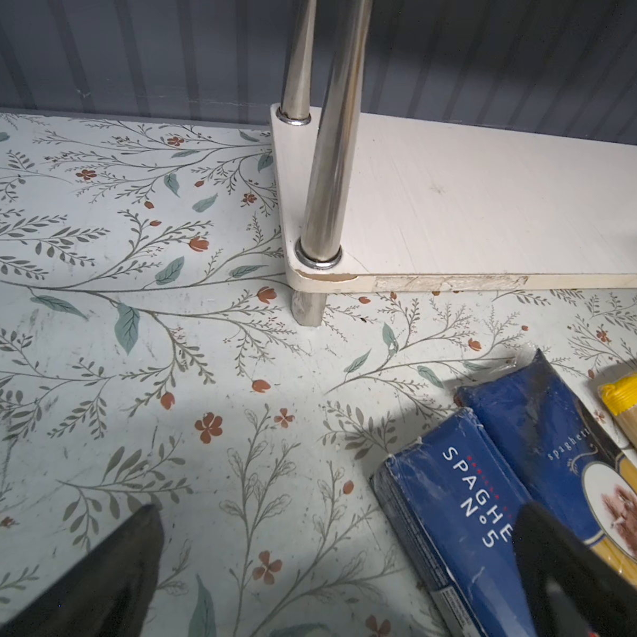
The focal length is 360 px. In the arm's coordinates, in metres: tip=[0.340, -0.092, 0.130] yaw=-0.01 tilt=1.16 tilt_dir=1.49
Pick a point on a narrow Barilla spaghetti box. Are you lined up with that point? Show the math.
Narrow Barilla spaghetti box: pixel (452, 496)
Going straight down, the gripper lands at: (297, 576)
Error right in the picture ≈ 0.074 m
Error up in the picture ≈ 0.028 m
Picture right, in the arm's axes = (cos(yaw), sin(yaw)) = (cos(-0.01), sin(-0.01)) = (1.000, -0.010)
Picture up, in the arm's axes = (-sin(yaw), cos(yaw)) = (0.010, 1.000)
Move = error right × picture right + error up × picture up = 0.074 × (1.000, -0.010) + 0.028 × (0.010, 1.000) = (0.074, 0.027) m
Target = tip + move = (0.340, -0.092) + (0.074, 0.027) = (0.414, -0.065) m
Length of the move = √(0.074² + 0.027²) = 0.079 m
Lined up (within 0.02 m)? 0.079 ≥ 0.02, so no
